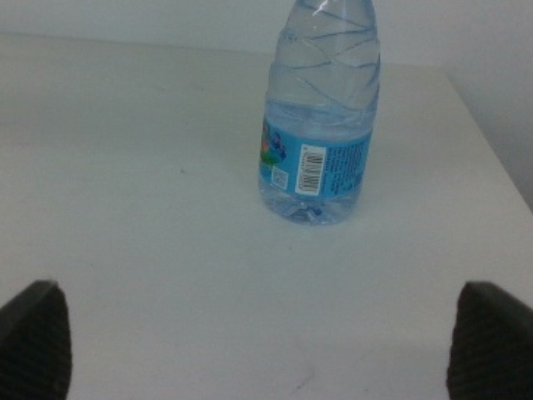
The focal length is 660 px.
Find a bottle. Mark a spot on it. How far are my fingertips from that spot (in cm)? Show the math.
Where the fingertips would meet: pixel (267, 322), depth ≈ 11.9 cm
Bottle: pixel (320, 109), depth ≈ 37.6 cm
Forward = object depth - fingertip depth = 37.6 - 11.9 = 25.7 cm
Right of the fingertips ≈ 4.4 cm
Down from the fingertips ≈ -5.2 cm
Distance = √(forward² + right² + down²) = √(25.7² + 4.4² + (-5.2)²) = 26.6 cm
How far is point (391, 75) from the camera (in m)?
0.626
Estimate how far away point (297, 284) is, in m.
0.368
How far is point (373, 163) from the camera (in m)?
0.486
